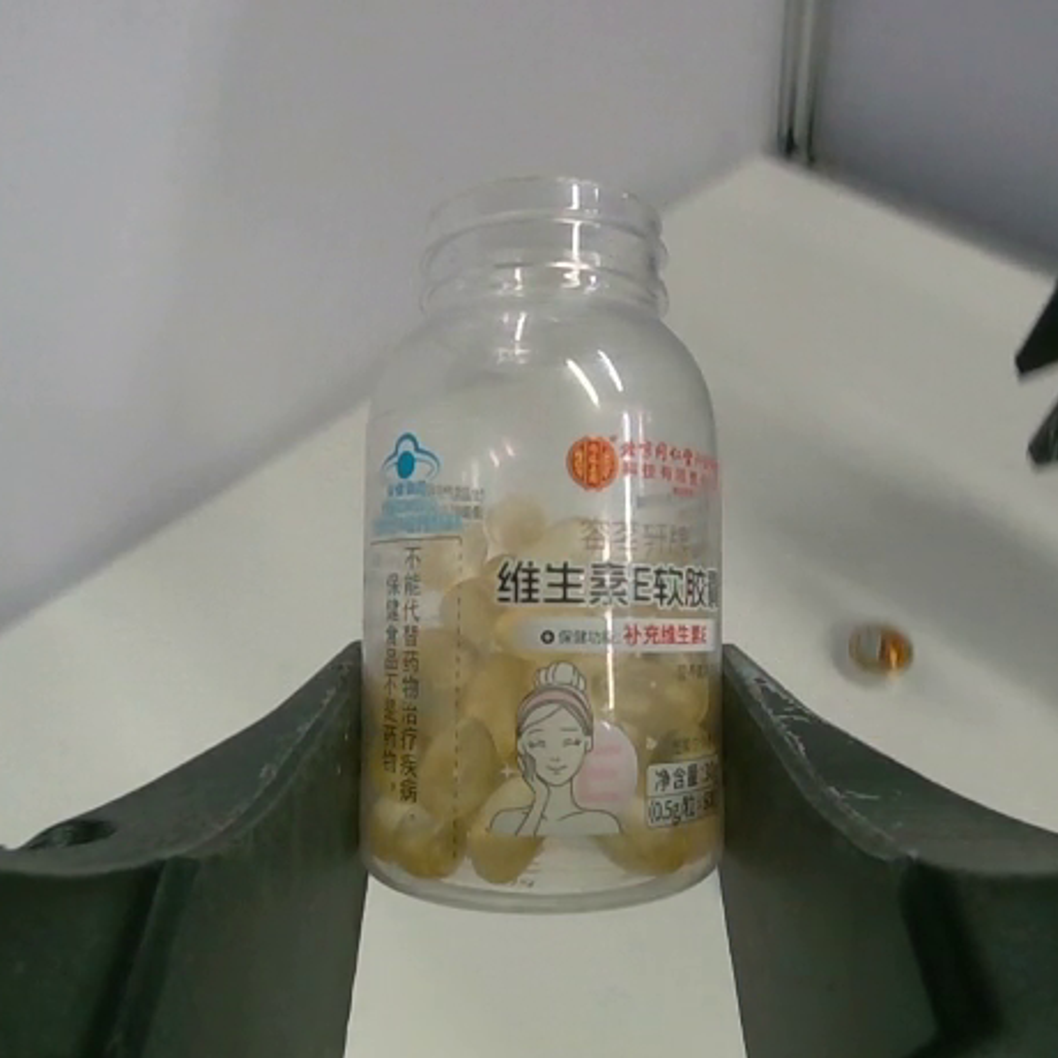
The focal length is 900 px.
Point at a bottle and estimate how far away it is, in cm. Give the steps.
Location: (541, 461)
Edge pixels: (541, 180), (541, 909)
Apparent size = 909 - 180 = 729 px
Physical size ~ 9.2 cm
Distance = focal length * physical size / apparent size = 900 * 9.2 / 729 = 11.4 cm
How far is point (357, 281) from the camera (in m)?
0.673
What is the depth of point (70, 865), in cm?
6.2
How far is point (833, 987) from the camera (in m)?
0.077
